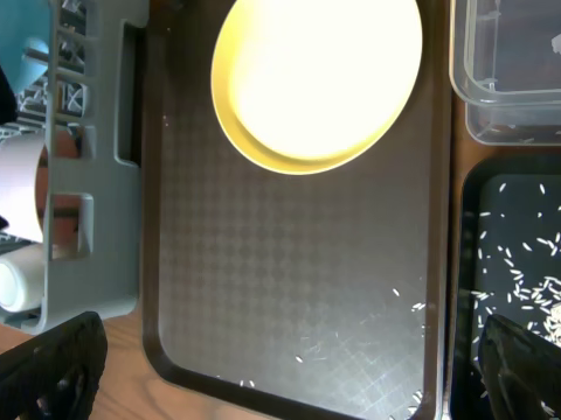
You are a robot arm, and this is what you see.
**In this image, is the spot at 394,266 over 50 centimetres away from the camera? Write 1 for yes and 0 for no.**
0

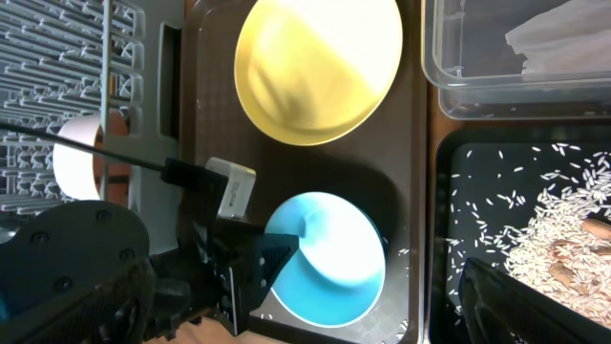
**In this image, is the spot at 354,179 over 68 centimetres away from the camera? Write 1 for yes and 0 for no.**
0

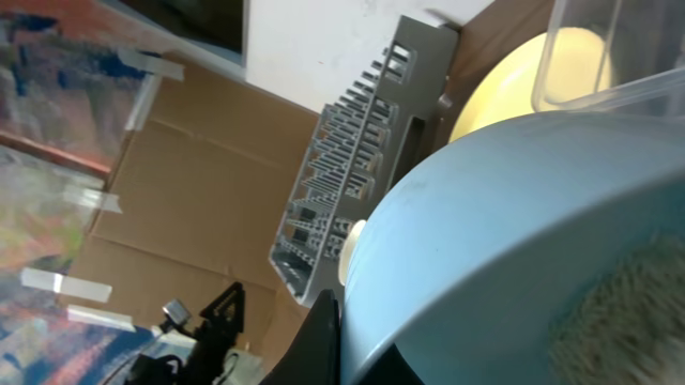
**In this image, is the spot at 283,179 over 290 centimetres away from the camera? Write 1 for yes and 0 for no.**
0

